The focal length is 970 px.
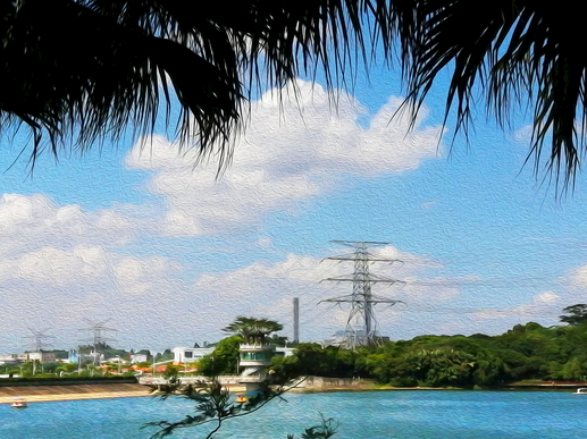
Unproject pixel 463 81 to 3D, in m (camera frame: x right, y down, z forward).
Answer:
(0.56, -0.46, 3.23)

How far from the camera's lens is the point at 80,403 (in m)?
24.1

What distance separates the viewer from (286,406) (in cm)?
323

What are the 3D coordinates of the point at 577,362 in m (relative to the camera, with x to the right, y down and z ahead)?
(3.00, 1.52, 10.22)

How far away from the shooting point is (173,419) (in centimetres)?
310

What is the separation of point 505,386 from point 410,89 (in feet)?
26.4

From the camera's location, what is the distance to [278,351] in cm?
394

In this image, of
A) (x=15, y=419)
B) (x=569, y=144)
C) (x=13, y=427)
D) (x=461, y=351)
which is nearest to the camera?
(x=569, y=144)

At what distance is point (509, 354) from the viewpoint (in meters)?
10.8

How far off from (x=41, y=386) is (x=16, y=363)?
7854 millimetres

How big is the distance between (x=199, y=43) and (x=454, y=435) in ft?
31.0

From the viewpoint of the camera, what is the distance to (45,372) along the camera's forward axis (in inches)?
924

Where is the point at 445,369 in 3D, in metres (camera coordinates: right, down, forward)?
(1.66, 1.64, 10.52)

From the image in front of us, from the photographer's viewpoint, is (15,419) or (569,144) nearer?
(569,144)

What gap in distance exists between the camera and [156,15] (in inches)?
145

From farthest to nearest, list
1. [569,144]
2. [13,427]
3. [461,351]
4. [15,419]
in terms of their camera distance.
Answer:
[15,419] → [13,427] → [461,351] → [569,144]

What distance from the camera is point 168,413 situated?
3.23 m

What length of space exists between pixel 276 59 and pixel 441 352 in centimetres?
794

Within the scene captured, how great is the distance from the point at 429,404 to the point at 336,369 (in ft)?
13.5

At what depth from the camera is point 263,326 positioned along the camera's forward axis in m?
5.23

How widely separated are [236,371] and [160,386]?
339 millimetres

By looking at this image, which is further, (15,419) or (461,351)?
(15,419)
